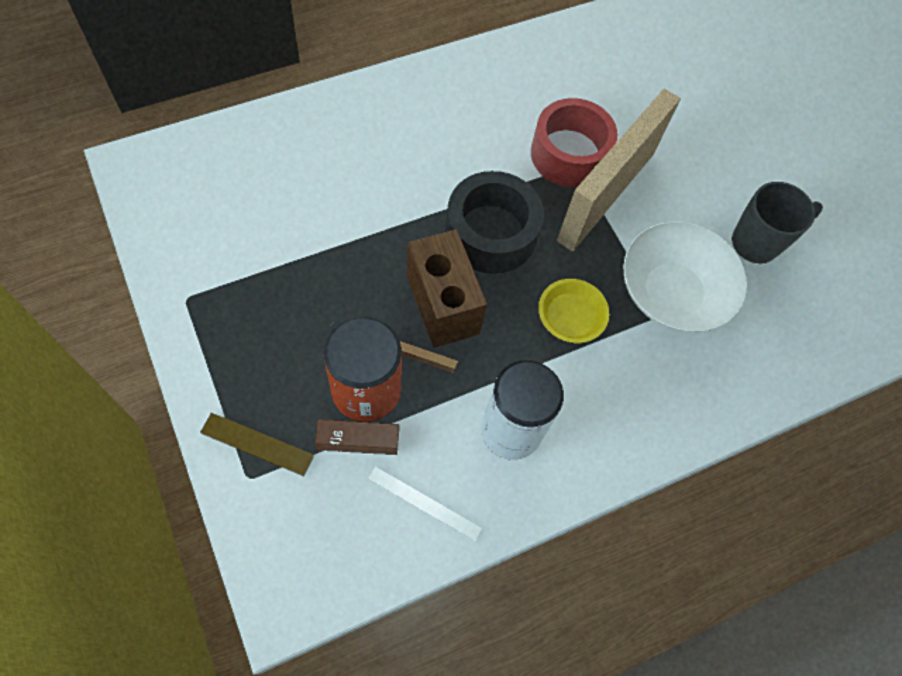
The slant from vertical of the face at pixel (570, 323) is 90°.
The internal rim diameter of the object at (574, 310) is 7 centimetres.
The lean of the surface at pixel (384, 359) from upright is 90°.
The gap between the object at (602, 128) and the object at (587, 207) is 1 centimetre.
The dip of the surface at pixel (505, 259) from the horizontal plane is 90°.
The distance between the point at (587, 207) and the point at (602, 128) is 17 centimetres.
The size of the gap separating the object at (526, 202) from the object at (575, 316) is 4 centimetres.
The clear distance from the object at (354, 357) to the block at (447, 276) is 5 centimetres.
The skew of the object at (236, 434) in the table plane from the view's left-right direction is 22°.
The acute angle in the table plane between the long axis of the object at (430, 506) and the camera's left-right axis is 29°.
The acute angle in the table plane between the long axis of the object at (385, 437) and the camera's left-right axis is 2°.
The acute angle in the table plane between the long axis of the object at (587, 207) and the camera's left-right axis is 52°.
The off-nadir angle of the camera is 24°.
